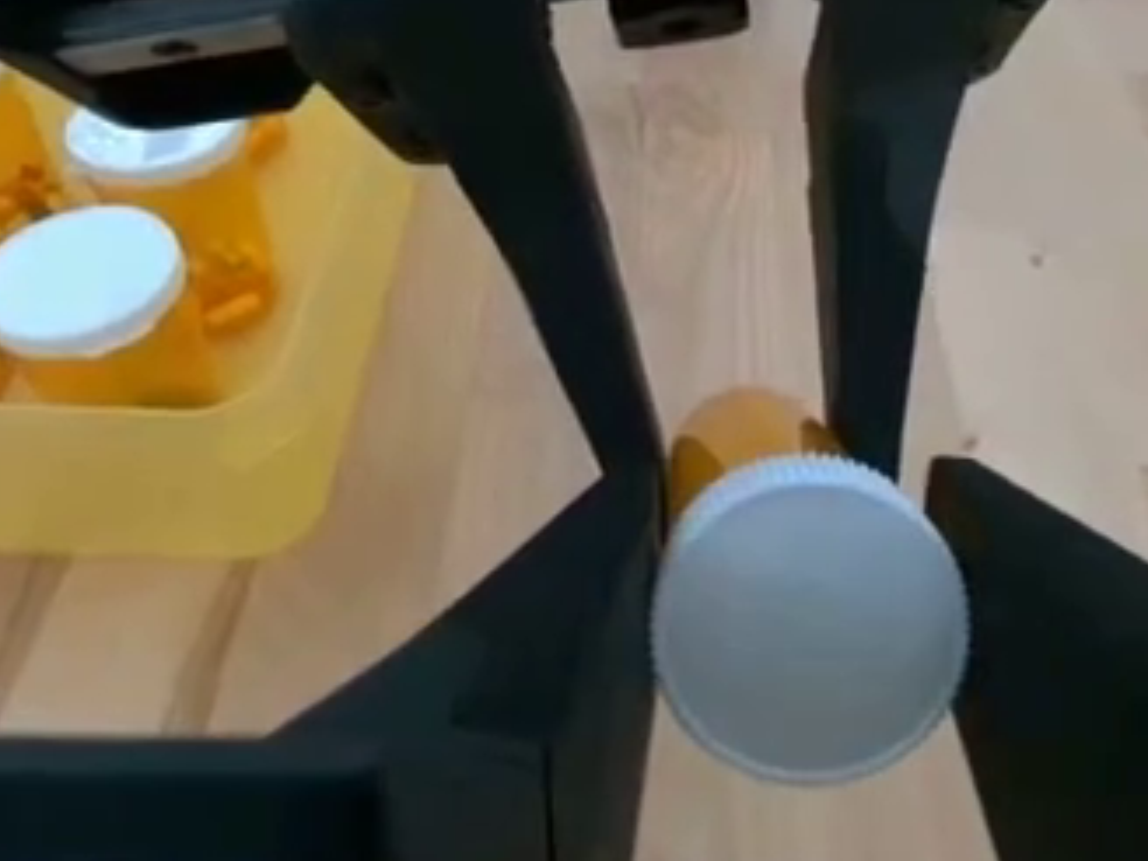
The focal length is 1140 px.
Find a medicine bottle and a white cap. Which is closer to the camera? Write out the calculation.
Medicine bottle: at (85, 306), depth ≈ 25.4 cm
White cap: at (806, 624), depth ≈ 9.1 cm
Comparison: 9.1 < 25.4
Answer: white cap
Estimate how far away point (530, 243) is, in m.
0.140
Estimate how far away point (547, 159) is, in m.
0.138
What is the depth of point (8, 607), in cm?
27.4
